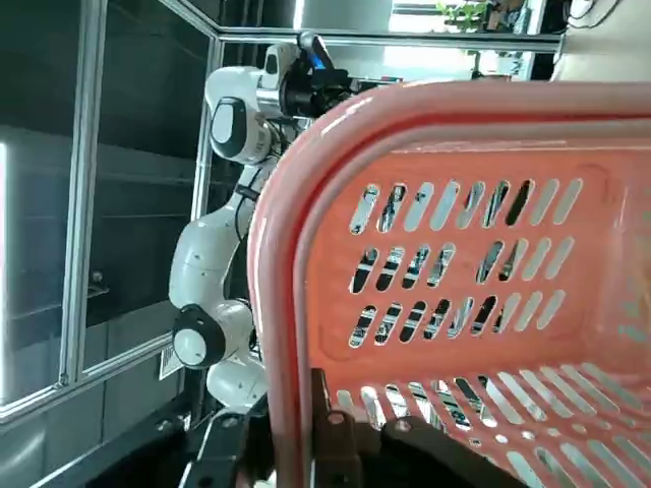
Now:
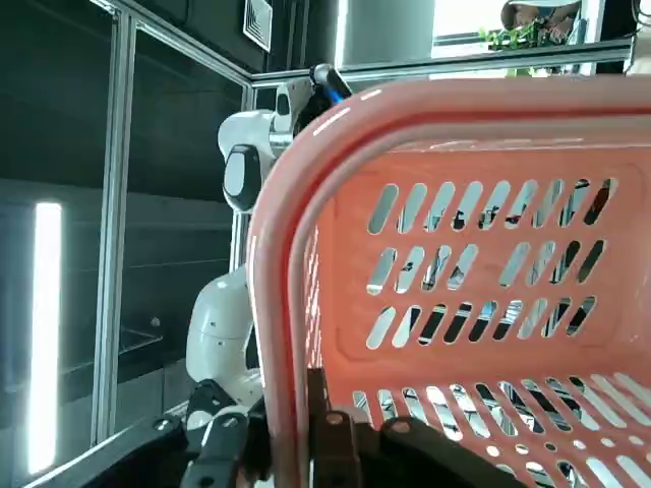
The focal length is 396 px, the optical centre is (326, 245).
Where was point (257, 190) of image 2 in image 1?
[243, 140]
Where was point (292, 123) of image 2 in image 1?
[278, 82]
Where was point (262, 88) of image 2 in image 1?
[232, 42]
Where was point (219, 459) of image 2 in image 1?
on the gripper
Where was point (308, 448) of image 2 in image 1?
on the gripper
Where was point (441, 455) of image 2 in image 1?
on the gripper
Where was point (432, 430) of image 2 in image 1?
on the gripper
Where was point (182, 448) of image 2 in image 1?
on the gripper
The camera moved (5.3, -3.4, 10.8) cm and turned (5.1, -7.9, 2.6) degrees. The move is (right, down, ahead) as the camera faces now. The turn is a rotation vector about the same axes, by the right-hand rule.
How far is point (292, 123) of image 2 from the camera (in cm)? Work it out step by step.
Same point in image 1: (278, 82)
Lens distortion: small
With the camera's turn undone = (278, 82) rotated by (-5.1, 7.9, -2.6) degrees = (327, 124)
Parallax in x = 327 - 292 = 35 px
Pixels from centre = 327 - 326 = 1 px
Depth = (focal length × move right - pixels from centre × move ahead) / parallax = (396 × 5.3 - 1 × 10.8) / 35 = (2098.8 - 10.8) / 35 = 2088 / 35 = 59.7 cm
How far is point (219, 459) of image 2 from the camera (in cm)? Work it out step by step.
Same point in image 1: it moves with the camera, so can't triangulate
Estimated depth ≈ 8.5 cm
